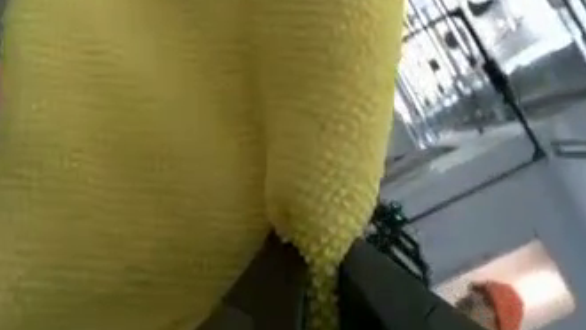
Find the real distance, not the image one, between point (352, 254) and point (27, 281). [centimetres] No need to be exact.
5 cm.

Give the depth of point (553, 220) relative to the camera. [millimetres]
2803 mm.

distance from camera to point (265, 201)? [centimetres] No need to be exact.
10 cm.

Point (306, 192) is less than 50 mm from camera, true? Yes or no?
No.

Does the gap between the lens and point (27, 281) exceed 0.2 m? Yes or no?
No.

